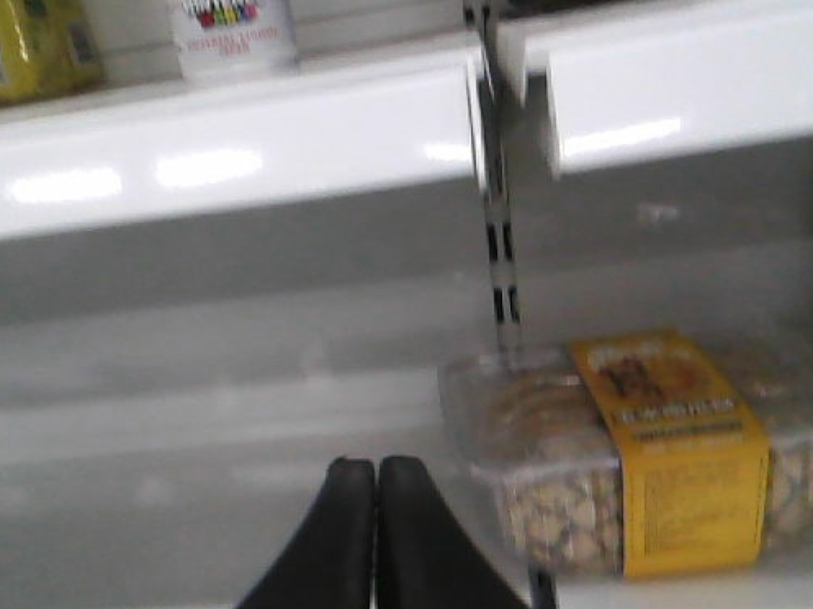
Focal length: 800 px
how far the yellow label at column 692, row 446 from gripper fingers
That's about 32.9 cm.

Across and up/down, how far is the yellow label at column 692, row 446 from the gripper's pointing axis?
Move the gripper 16.2 cm right and 13.7 cm down.

